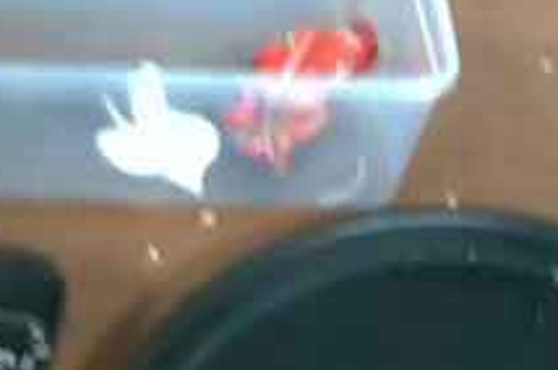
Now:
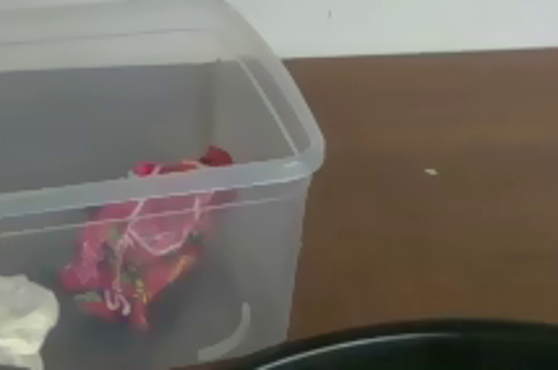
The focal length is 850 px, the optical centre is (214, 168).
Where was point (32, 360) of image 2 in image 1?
[193, 183]
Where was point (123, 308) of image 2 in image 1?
[268, 154]
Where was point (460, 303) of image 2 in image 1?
[538, 194]
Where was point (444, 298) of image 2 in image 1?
[526, 187]
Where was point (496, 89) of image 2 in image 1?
out of view
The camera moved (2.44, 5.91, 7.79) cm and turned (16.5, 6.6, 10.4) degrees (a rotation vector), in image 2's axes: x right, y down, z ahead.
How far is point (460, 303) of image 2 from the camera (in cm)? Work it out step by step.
Match in image 1: (538, 194)
Lens distortion: small
With the camera's turn undone = (538, 194) rotated by (-16.5, -6.6, -10.4) degrees = (463, 389)
Parallax in y = 389 - 303 = 86 px
Pixels from centre = 389 - 168 = 221 px
Depth = (focal length * move down - pixels from centre * move ahead) / parallax = (850 * 5.91 - 221 * 7.79) / 86 = (5023.5 - 1721.59) / 86 = 3301.91 / 86 = 38.4 cm
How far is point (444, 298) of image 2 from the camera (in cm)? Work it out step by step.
Match in image 1: (526, 187)
Lens distortion: small
With the camera's turn undone = (526, 187) rotated by (-16.5, -6.6, -10.4) degrees = (449, 385)
Parallax in y = 385 - 298 = 87 px
Pixels from centre = 385 - 168 = 217 px
Depth = (focal length * move down - pixels from centre * move ahead) / parallax = (850 * 5.91 - 217 * 7.79) / 87 = (5023.5 - 1690.43) / 87 = 3333.07 / 87 = 38.3 cm
